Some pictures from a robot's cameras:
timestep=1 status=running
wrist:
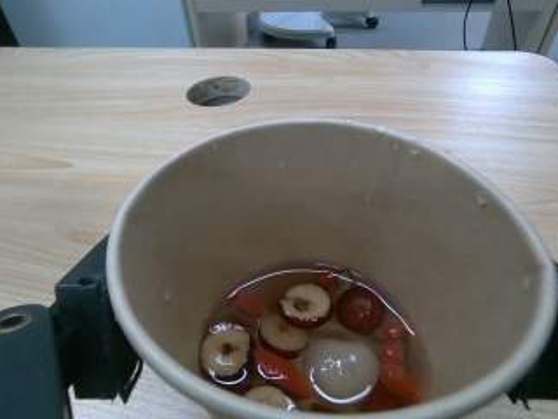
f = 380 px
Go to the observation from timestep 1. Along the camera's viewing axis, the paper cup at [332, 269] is 12.6 cm out.
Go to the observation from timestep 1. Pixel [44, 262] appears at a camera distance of 17.4 cm.
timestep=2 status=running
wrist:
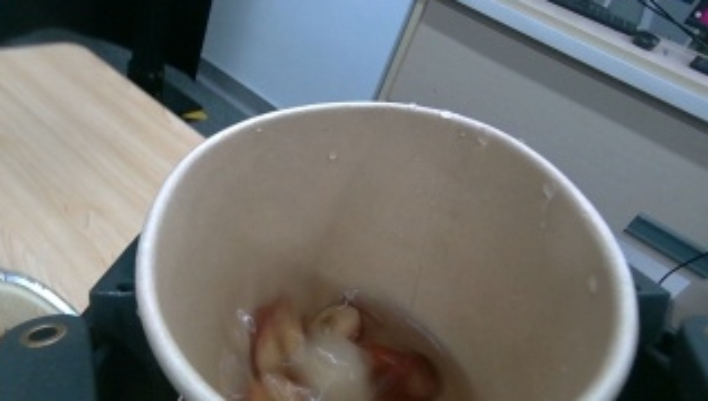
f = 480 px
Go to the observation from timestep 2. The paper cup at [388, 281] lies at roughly 13.1 cm from the camera.
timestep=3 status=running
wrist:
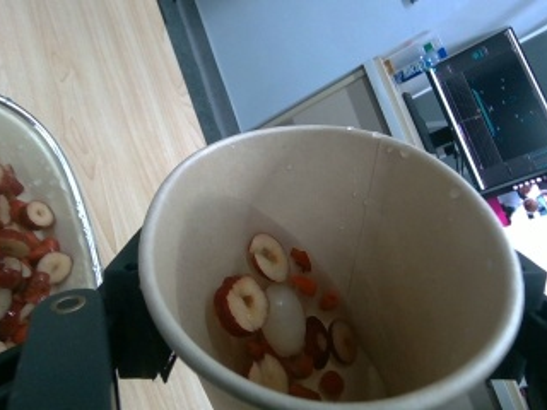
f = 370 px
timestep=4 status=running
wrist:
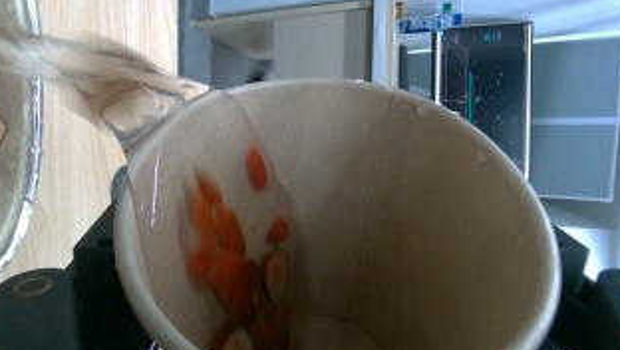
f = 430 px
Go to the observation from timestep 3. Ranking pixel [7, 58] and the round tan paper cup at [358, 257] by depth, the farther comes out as pixel [7, 58].
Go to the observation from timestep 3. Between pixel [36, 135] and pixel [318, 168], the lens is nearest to pixel [318, 168].
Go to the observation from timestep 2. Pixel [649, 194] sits 128.2 cm from the camera.
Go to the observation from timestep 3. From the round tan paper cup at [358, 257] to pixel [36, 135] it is 15.3 cm.
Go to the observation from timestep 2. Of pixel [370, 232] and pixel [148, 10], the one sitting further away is pixel [148, 10].
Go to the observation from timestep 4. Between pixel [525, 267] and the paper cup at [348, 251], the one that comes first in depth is pixel [525, 267].
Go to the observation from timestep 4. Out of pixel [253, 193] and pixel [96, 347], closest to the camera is pixel [96, 347].
